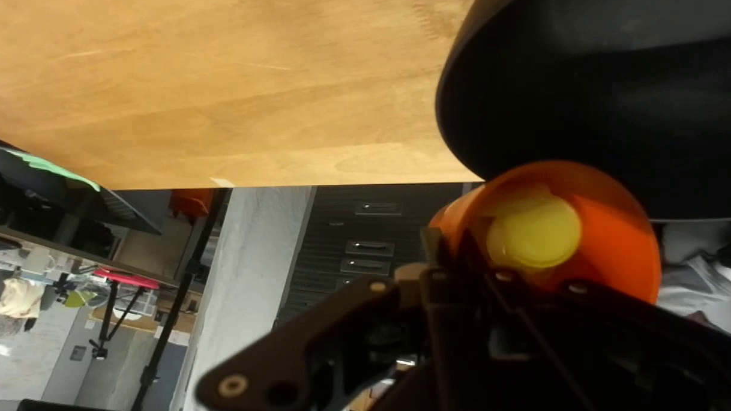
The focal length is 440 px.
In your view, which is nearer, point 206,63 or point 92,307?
point 206,63

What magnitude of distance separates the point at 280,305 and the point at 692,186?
1709 mm

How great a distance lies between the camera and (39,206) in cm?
269.9

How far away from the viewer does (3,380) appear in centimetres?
440.0

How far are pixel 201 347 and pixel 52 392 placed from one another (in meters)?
3.943

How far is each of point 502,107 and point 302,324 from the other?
0.172 metres

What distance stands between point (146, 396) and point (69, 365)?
14.924 feet

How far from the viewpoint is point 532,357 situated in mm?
94

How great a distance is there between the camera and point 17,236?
184.0 centimetres

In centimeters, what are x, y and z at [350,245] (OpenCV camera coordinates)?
(-5.8, 15.8, 173.0)

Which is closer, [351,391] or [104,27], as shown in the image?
[351,391]

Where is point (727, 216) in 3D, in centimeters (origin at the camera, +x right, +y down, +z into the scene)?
(16.3, 0.5, 19.9)

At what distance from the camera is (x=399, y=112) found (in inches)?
11.79

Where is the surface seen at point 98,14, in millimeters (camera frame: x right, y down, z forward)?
(-161, -115, 264)

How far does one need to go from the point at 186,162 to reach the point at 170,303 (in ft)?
8.154

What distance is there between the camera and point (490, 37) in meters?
0.209

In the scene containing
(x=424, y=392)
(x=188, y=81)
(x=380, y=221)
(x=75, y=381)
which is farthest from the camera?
(x=75, y=381)

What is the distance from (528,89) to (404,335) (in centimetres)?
16.3

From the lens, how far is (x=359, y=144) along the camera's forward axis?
357mm

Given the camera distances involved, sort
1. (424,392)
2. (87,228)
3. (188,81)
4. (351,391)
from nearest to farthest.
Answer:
(424,392) < (351,391) < (188,81) < (87,228)

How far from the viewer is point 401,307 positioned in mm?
121

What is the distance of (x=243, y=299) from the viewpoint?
202.4 cm

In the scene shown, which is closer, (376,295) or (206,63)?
(376,295)
